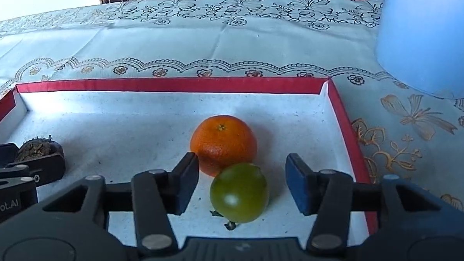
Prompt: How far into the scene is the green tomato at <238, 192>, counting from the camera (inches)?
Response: 5.9

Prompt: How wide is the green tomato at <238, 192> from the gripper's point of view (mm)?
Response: 32

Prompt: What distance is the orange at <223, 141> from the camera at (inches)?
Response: 6.9

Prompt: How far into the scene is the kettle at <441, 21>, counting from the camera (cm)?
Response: 23.2

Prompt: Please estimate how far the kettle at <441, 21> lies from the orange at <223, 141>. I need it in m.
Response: 0.238

